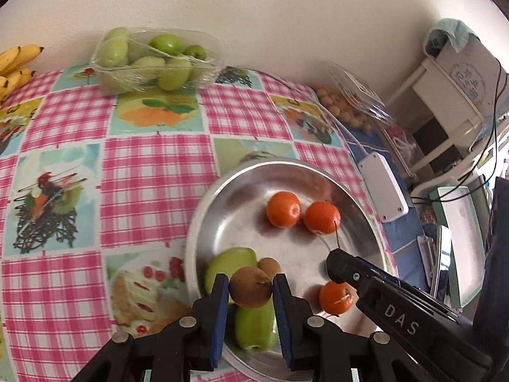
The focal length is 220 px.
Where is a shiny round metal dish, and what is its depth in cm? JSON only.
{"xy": [230, 218], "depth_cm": 21.6}
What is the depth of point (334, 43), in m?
0.324
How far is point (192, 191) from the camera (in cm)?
21.5
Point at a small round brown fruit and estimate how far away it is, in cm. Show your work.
Position in the image: (250, 284)
Edge pixels: (250, 266), (250, 308)
Apparent size = 308 − 266 = 42 px
Physical size ≈ 2.4 cm
Depth = focal length × physical size ÷ apparent size = 220 × 2.4 ÷ 42 = 12.6 cm
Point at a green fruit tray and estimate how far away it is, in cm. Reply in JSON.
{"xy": [124, 61], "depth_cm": 19.5}
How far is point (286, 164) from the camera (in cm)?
23.5
